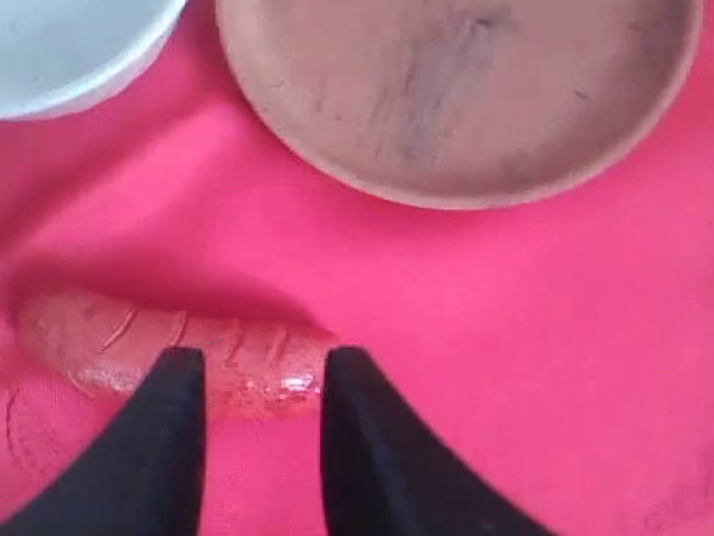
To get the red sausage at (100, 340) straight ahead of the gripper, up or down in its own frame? Down.
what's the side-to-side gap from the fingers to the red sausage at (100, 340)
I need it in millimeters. 45 millimeters to the left.
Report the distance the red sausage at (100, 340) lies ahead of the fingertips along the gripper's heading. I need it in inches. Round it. 4 inches.
